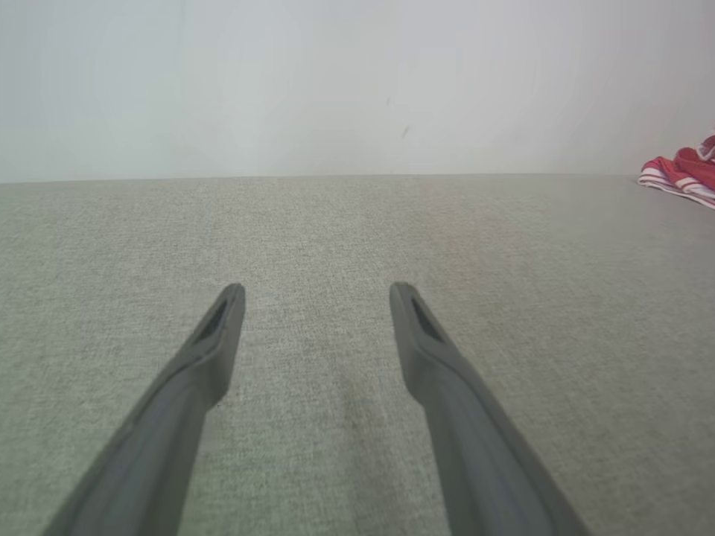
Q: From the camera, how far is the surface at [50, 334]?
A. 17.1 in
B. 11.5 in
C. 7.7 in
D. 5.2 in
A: D
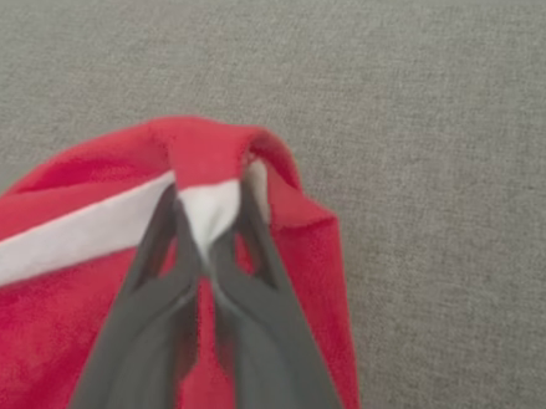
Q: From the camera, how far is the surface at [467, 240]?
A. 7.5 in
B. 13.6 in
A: A
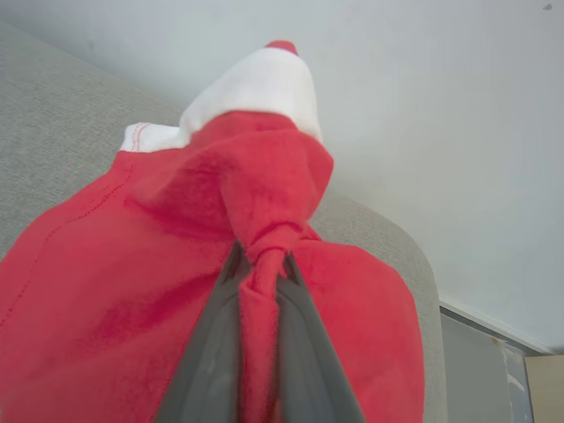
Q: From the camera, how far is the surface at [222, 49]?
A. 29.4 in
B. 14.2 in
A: B
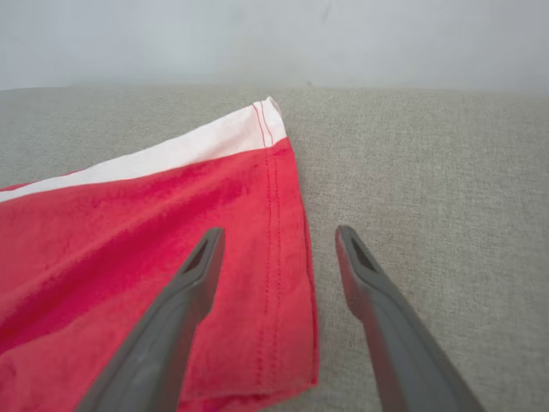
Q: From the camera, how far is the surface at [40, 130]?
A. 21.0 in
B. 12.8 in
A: B
